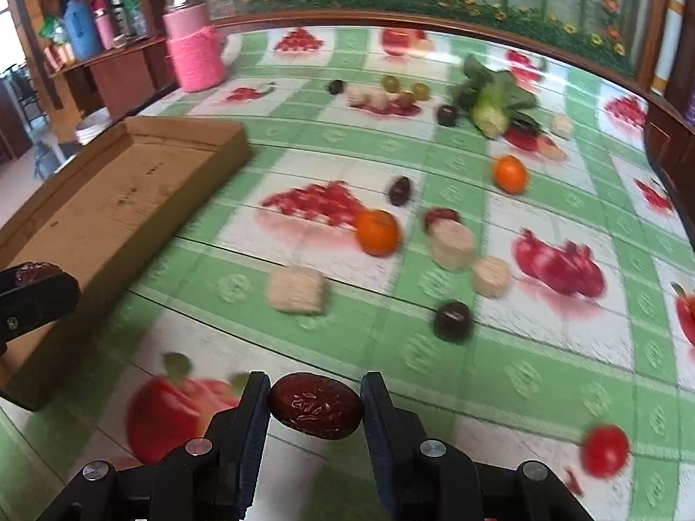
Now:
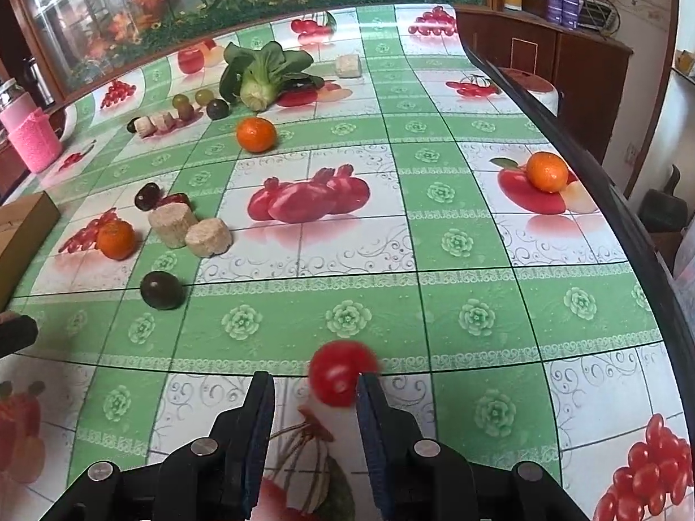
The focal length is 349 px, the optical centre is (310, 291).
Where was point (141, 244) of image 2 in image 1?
[401, 247]
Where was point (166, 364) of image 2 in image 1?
[453, 403]
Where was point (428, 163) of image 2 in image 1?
[637, 269]
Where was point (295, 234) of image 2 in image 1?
[557, 303]
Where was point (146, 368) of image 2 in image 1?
[427, 402]
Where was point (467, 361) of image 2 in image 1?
[650, 451]
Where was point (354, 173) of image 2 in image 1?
[591, 257]
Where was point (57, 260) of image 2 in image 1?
[261, 216]
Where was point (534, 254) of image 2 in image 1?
[687, 379]
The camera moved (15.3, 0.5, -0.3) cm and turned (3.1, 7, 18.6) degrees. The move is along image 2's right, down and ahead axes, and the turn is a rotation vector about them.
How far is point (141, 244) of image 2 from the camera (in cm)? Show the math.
In image 1: (401, 247)
Lens distortion: too large to triangulate
Depth by eye ≈ 24.7 cm
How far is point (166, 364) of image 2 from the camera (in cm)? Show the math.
In image 1: (453, 403)
Lens distortion: too large to triangulate
Depth by eye ≈ 17.9 cm
